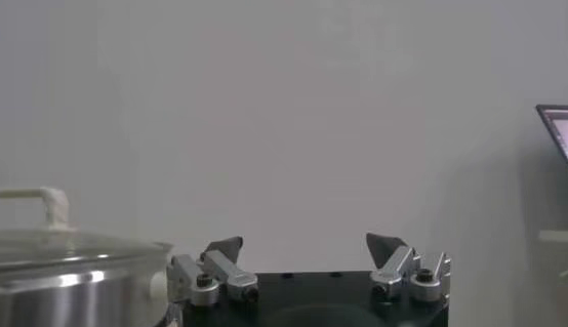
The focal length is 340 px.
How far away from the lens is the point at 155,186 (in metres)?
0.635

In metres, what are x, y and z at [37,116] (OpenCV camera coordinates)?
(-0.469, -0.089, 0.656)

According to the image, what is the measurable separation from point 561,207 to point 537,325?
8.50 inches

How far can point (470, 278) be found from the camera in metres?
0.581

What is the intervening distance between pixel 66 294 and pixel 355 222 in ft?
1.541

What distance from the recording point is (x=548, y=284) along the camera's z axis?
57.5cm

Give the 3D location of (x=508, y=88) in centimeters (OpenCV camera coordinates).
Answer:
(43.1, -14.4, 63.2)

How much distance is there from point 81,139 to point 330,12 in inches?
20.97

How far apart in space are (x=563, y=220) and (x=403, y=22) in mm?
475

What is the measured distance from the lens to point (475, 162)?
2.012 feet

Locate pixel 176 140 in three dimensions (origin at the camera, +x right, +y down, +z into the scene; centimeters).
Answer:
(-20.1, -4.2, 64.2)

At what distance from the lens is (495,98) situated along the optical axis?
2.065ft

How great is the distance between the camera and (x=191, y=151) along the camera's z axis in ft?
2.096

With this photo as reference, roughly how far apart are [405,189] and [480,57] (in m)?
0.298

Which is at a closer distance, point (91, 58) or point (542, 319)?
point (542, 319)

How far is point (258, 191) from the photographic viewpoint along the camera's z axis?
0.625m

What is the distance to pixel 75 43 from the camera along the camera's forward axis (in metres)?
0.669

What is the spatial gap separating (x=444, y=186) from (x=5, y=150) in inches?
32.41

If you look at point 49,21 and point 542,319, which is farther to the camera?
point 49,21

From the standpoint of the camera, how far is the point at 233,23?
0.658 metres
